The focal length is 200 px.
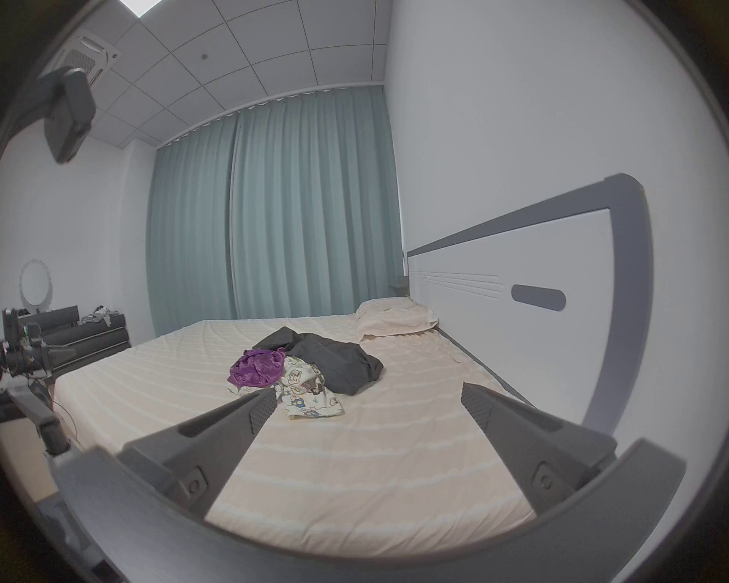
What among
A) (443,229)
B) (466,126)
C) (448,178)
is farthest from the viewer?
(443,229)

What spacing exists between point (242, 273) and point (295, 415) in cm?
181.8

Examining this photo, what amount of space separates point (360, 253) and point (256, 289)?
110.0cm

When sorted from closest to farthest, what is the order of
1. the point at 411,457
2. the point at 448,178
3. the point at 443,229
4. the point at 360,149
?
the point at 411,457
the point at 448,178
the point at 443,229
the point at 360,149

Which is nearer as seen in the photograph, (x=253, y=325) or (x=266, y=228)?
(x=253, y=325)

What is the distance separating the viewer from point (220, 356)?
784 millimetres

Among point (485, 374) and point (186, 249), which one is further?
point (186, 249)

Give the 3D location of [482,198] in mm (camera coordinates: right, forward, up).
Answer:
(354, 496, 276)

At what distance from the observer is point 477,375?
0.523m

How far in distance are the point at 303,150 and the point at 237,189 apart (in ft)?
2.669

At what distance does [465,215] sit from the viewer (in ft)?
2.023

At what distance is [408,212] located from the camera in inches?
57.41

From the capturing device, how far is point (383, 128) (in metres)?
1.682

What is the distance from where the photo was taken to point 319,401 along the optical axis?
1.598 ft

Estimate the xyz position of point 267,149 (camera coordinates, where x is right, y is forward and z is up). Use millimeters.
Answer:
(-1027, 1684, 1517)

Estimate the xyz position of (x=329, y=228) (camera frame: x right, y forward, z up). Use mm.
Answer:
(-318, 1783, 592)

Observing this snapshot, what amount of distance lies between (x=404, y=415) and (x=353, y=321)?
2.911ft

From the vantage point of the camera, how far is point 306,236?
5.864 ft

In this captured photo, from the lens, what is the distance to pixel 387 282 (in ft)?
6.367

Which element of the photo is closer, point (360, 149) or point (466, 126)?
point (466, 126)

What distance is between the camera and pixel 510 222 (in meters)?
0.390

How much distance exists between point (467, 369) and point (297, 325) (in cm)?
106.9

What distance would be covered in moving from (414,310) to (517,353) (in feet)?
2.140
